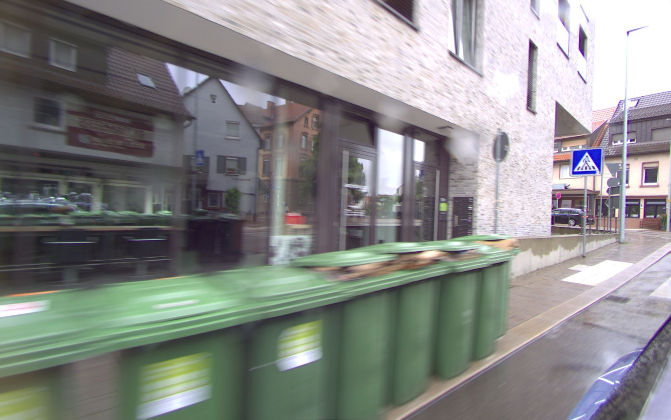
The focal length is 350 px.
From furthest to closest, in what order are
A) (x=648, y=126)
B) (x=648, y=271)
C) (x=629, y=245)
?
(x=648, y=126) → (x=629, y=245) → (x=648, y=271)

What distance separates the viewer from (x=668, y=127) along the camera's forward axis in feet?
96.6

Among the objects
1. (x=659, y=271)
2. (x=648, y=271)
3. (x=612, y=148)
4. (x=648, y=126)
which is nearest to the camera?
(x=648, y=271)

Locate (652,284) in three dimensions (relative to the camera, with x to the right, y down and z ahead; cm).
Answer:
(633, 149, 683)

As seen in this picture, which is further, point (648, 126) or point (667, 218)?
point (648, 126)

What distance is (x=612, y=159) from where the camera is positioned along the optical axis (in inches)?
1303

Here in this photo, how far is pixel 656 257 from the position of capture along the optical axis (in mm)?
9881

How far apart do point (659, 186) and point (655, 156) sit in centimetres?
244

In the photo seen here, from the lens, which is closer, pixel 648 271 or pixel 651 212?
pixel 648 271

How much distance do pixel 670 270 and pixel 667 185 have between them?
28.7 metres

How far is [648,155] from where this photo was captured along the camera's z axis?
29.9 m

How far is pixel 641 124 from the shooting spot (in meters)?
30.9

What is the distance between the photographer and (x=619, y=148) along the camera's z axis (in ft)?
107

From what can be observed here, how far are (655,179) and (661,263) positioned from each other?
3287 cm

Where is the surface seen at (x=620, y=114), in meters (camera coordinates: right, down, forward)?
(28.89, -8.76, 34.68)

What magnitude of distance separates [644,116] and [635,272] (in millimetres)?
32274

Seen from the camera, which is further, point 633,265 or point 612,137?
point 612,137

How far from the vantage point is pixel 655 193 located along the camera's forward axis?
29235 millimetres

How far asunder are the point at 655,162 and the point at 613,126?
5.97m

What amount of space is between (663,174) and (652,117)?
16.5 feet

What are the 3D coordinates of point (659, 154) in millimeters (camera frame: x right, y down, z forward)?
(27772, -4140, 29277)

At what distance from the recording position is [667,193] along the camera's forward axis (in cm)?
2859

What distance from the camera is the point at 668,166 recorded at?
28.8m
